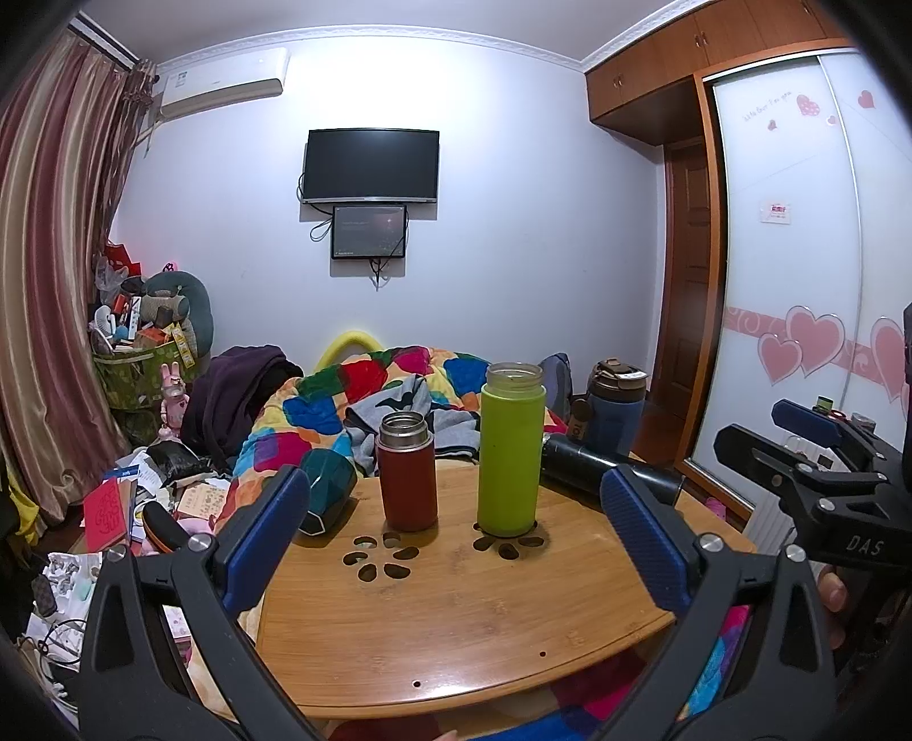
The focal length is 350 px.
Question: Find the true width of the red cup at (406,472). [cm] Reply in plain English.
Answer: The red cup at (406,472) has a width of 5.9 cm.

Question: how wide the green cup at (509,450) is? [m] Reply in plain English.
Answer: The span of the green cup at (509,450) from edge to edge is 0.059 m.

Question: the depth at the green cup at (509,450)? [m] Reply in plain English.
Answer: Along the camera's viewing axis, the green cup at (509,450) is 0.323 m out.

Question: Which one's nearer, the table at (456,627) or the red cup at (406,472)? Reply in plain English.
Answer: Of the table at (456,627) and the red cup at (406,472), nearest the camera position is the table.

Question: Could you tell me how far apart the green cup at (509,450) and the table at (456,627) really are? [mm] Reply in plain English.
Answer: The estimated distance from the table at (456,627) to the green cup at (509,450) is 172 mm.

